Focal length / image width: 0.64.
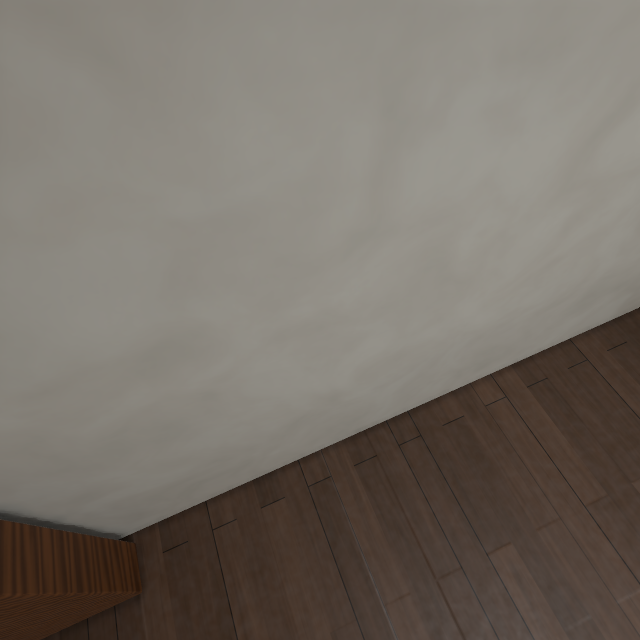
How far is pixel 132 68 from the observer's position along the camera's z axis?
1.921ft

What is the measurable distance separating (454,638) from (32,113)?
7.314ft

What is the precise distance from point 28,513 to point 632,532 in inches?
98.57

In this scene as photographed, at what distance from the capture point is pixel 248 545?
80.60 inches

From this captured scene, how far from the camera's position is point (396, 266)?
120.1 cm

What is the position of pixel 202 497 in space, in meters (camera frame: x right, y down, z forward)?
(-0.595, 0.899, 2.125)

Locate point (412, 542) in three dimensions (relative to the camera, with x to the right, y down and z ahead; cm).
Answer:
(43.4, 104.5, 196.9)

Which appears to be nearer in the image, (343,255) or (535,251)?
(343,255)

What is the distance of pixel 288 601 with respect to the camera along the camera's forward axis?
190.5 cm

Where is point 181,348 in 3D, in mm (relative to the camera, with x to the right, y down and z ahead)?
(-369, 76, 1116)

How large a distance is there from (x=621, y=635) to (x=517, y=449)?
78.8 cm

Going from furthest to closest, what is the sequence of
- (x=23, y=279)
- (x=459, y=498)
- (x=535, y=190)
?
(x=459, y=498)
(x=535, y=190)
(x=23, y=279)

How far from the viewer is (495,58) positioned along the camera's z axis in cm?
79.5

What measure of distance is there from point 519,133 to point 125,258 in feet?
3.001

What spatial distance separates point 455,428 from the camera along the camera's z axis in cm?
222.6

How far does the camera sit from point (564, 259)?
1.585 metres

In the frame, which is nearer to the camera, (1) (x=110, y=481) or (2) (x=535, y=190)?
(2) (x=535, y=190)

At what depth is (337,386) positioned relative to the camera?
1695mm

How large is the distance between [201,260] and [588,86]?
3.107 ft

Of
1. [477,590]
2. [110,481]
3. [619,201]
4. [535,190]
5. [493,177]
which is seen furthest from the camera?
[477,590]

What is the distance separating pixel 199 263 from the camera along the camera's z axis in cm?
91.0

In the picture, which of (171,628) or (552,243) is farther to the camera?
(171,628)

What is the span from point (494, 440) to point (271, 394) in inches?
51.36
